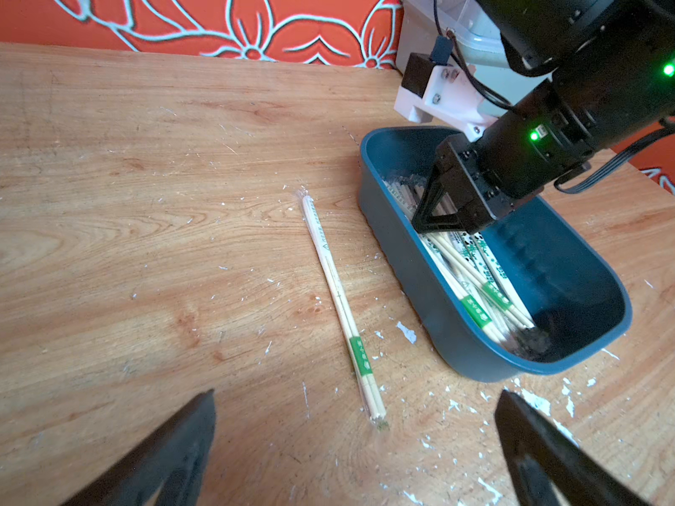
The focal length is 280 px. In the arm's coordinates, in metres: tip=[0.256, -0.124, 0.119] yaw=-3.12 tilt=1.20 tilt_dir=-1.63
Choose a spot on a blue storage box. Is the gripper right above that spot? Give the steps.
Blue storage box: pixel (569, 287)
Spot straight below the gripper: (316, 454)
Error right in the image ≈ 0.223 m
Error up in the image ≈ 0.123 m
Image right, in the arm's axes = (cos(yaw), sin(yaw)) = (cos(-3.12), sin(-3.12)) = (-1.000, -0.022)
Image up, in the arm's axes = (-sin(yaw), cos(yaw)) = (0.022, -1.000)
Move = error right * image right + error up * image up = 0.223 * (-1.000, -0.022) + 0.123 * (0.022, -1.000) = (-0.220, -0.128) m
New position = tip + move = (0.256, -0.124) + (-0.220, -0.128) = (0.036, -0.252) m
Length of the move = sqrt((-0.220)^2 + (-0.128)^2) = 0.255 m
Lined up (within 0.02 m)? 0.255 >= 0.02, so no
